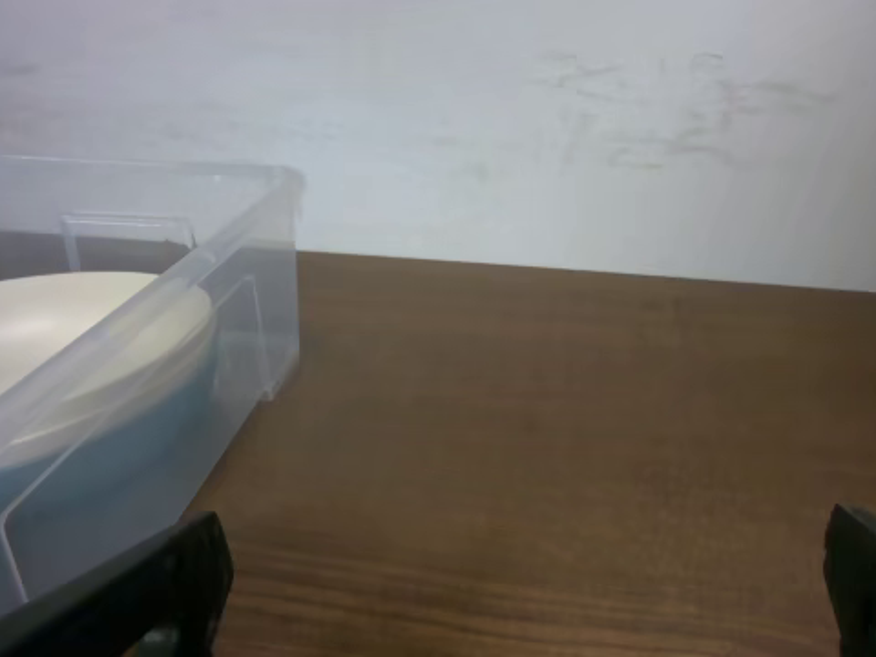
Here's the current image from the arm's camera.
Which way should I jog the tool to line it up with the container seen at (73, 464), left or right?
Left.

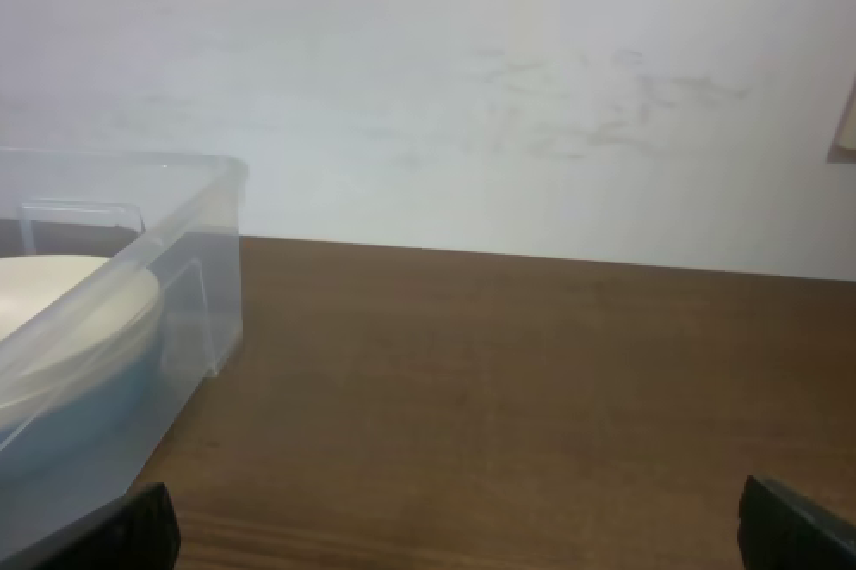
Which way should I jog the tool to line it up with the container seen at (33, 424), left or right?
Left.

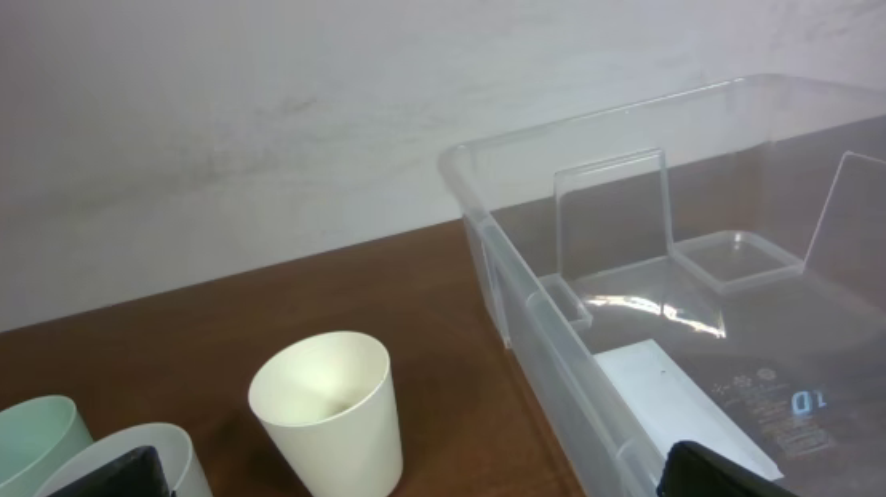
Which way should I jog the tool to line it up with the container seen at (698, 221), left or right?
Right.

